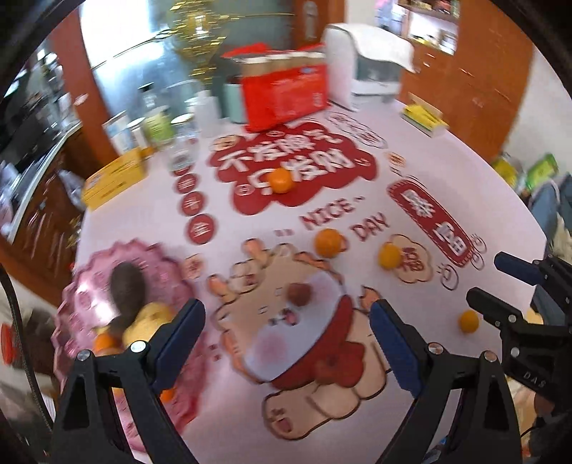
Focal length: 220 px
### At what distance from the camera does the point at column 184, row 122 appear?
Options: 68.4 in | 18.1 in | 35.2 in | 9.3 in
18.1 in

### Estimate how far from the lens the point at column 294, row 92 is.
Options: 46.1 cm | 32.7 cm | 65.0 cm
46.1 cm

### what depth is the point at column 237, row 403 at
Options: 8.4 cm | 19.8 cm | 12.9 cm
19.8 cm

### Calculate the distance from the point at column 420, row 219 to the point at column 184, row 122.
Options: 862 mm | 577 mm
577 mm

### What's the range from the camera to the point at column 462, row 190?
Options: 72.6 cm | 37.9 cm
37.9 cm

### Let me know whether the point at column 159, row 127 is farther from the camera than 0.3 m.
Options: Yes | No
Yes

